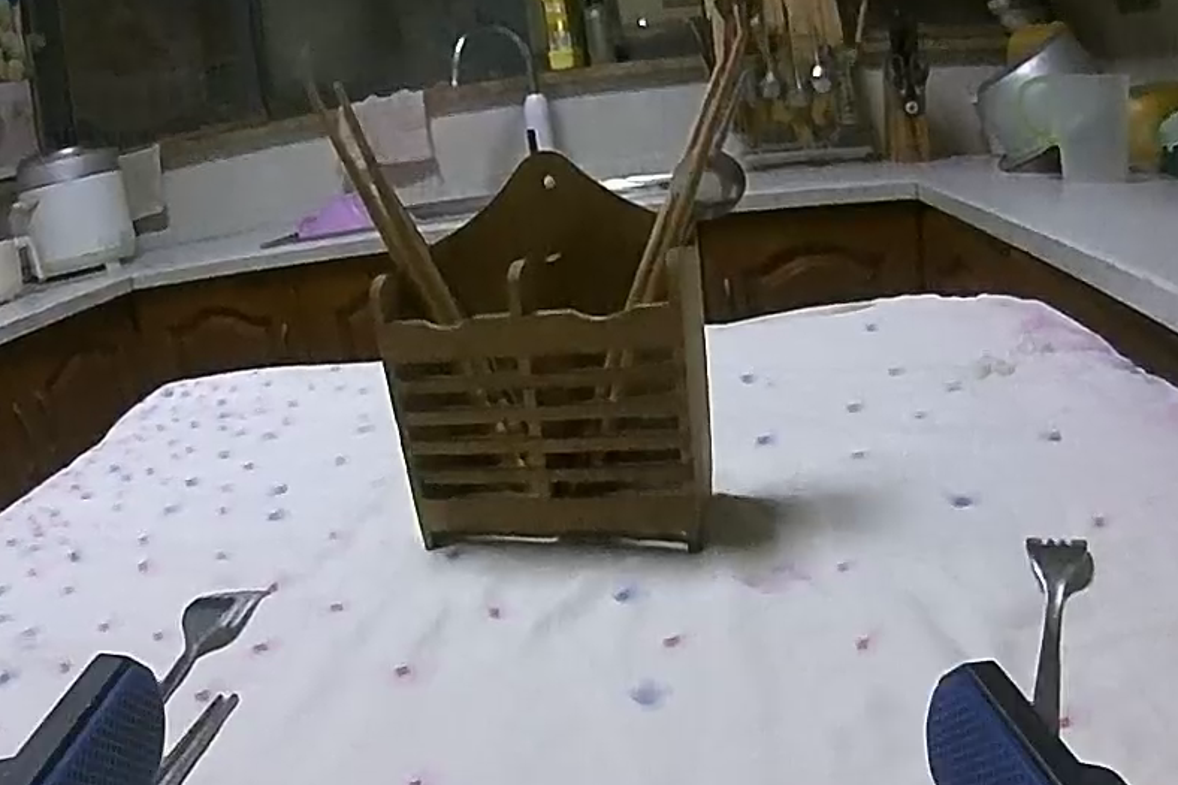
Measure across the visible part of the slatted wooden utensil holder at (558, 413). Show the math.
Actual span ≈ 19.2 cm
Edge pixels: (531, 156), (549, 537)
Span in pixels = sqrt((549 - 531)^2 + (537 - 156)^2) = 381 px
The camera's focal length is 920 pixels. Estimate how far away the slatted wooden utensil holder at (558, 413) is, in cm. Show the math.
Distance from the camera = focal length * actual span / span in pixels = 920 * 19.2 / 381 = 46.4 cm
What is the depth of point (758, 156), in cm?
178.2
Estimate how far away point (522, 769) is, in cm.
28.8
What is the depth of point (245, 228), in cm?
217.0
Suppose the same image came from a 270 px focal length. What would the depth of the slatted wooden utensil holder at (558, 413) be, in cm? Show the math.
Distance from the camera = focal length * actual span / span in pixels = 270 * 19.2 / 381 = 13.6 cm
